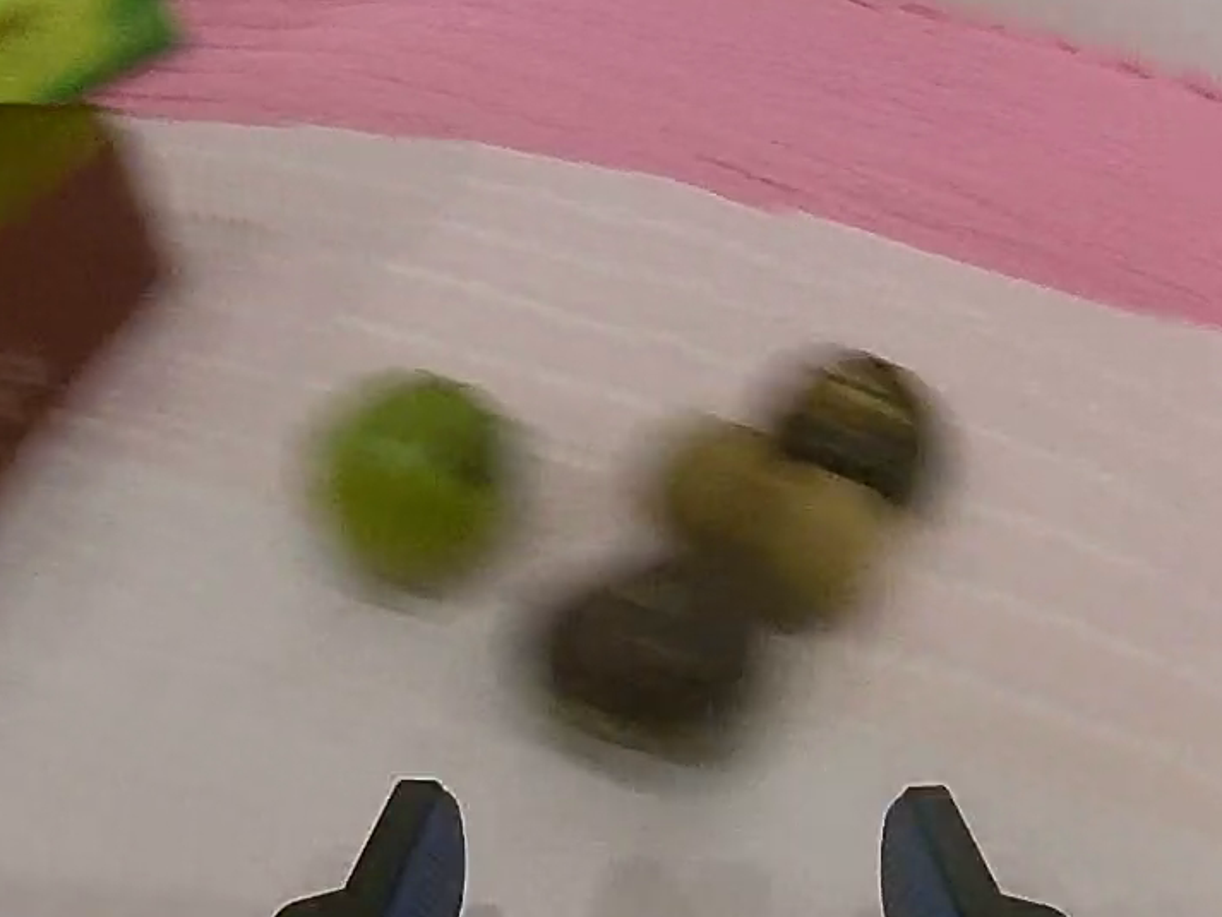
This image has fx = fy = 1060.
- Suppose the green fruit at (419,451) gets carried past the dark brown fruit at (856,413) to its far side. Would it go left or right across the image?
1) left
2) right
- 2
- After a left-right flip of the image, is the dark brown fruit at (856,413) to the right or left of the green fruit at (419,451)?
1) left
2) right
- 1
